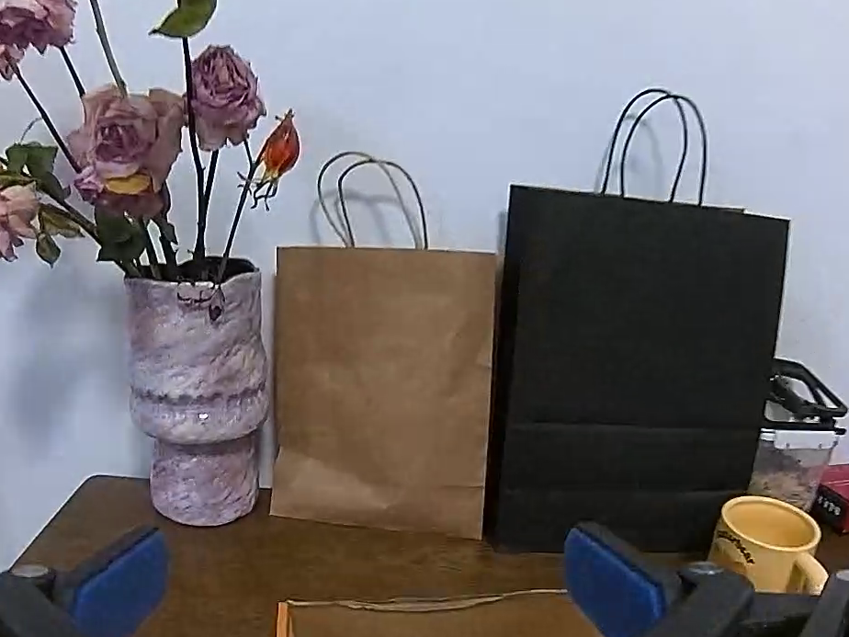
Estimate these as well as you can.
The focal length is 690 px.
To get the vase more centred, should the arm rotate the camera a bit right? no
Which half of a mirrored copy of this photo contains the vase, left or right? right
